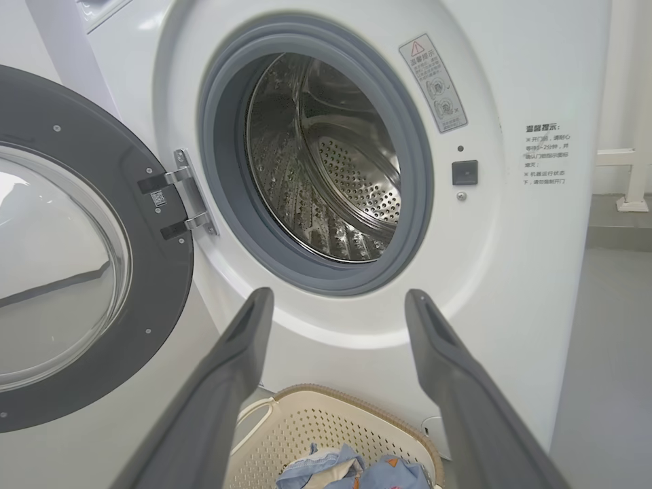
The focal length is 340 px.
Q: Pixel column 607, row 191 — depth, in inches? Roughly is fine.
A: 41 inches
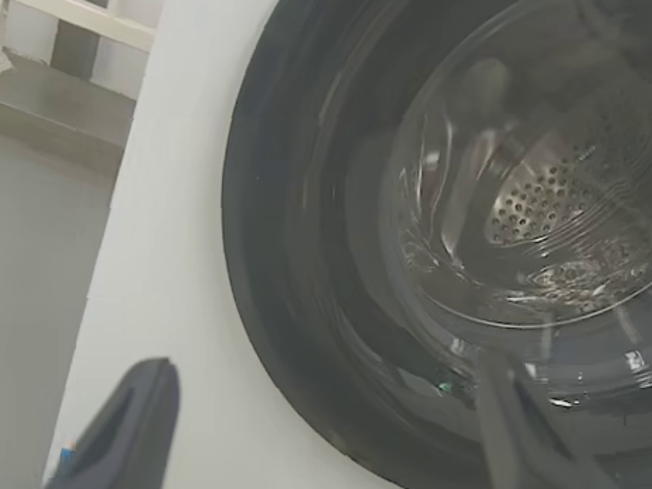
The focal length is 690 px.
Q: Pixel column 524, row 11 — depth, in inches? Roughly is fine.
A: 16 inches
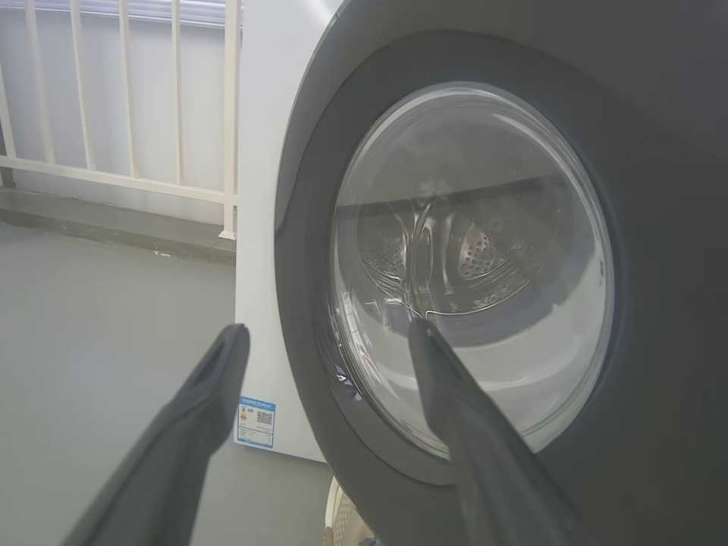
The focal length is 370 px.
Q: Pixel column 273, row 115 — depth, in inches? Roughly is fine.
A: 18 inches
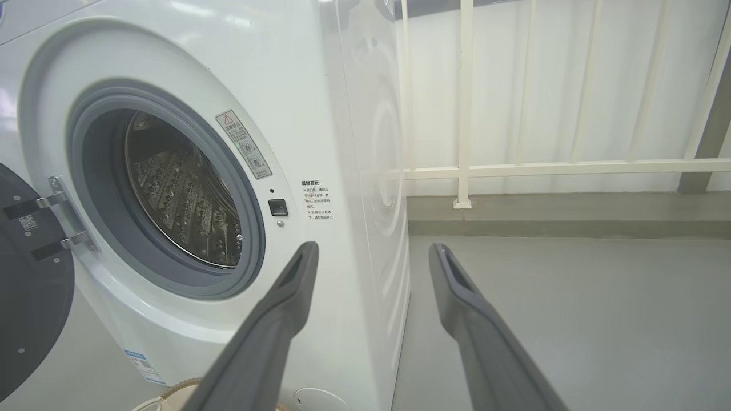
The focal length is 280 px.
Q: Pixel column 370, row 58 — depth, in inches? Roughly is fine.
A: 14 inches
